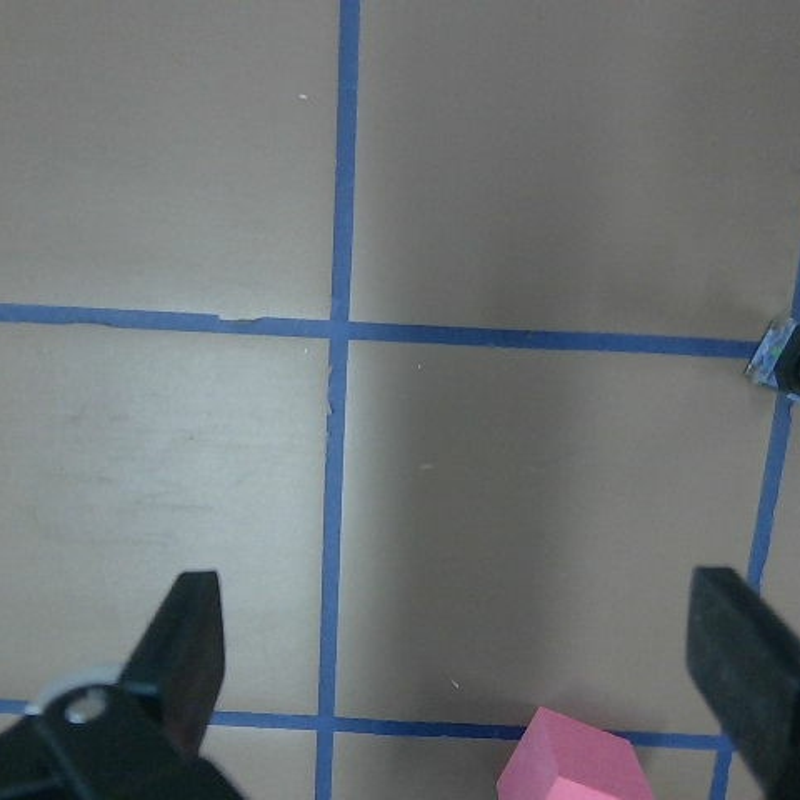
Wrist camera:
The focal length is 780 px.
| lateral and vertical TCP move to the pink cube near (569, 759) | 0.08 m right, then 0.21 m down |
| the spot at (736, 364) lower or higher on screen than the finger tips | higher |
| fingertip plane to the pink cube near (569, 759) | 0.22 m |
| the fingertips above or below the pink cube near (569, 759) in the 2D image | above |
